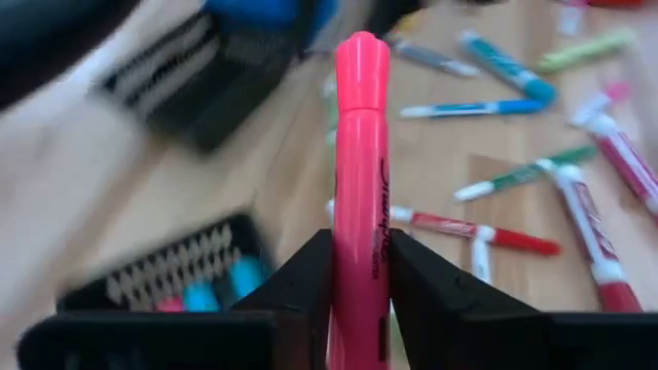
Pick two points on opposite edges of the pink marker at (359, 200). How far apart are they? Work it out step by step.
Actual span ~ 1.5 cm
Edges: (336, 200), (388, 201)
Span in pixels = sqrt((388 - 336)**2 + (201 - 200)**2) = 52 px
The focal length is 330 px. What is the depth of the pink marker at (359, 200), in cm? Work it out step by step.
Distance from the camera = focal length * actual span / span in pixels = 330 * 1.5 / 52 = 9.5 cm
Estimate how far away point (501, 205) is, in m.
0.264
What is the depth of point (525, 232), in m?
0.251
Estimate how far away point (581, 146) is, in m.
0.299
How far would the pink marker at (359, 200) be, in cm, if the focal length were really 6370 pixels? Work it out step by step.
Distance from the camera = focal length * actual span / span in pixels = 6370 * 1.5 / 52 = 183.8 cm
